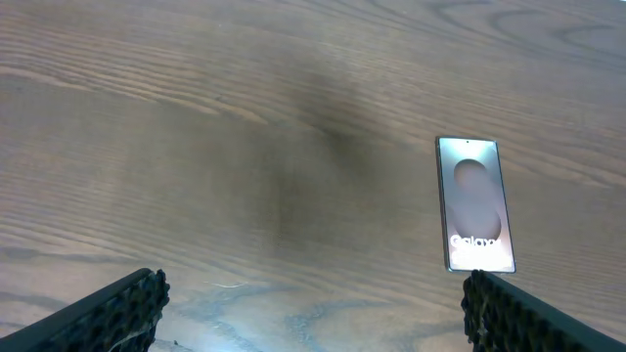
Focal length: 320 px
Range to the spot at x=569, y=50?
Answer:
Judging by eye, the spot at x=569, y=50 is 18.8 in from the camera.
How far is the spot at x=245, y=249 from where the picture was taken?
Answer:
The photo places the spot at x=245, y=249 at a depth of 13.4 in.
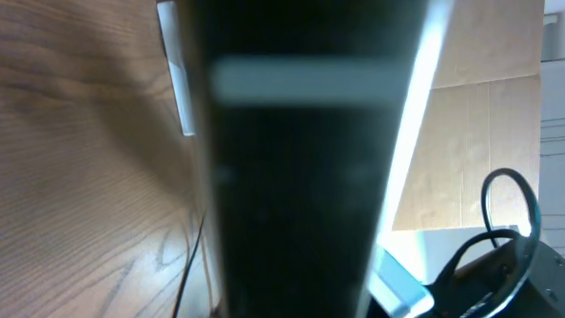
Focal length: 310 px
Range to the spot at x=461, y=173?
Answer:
Judging by eye, the spot at x=461, y=173 is 33.8 in from the camera.
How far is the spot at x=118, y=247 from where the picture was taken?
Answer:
The photo places the spot at x=118, y=247 at a depth of 13.4 in.
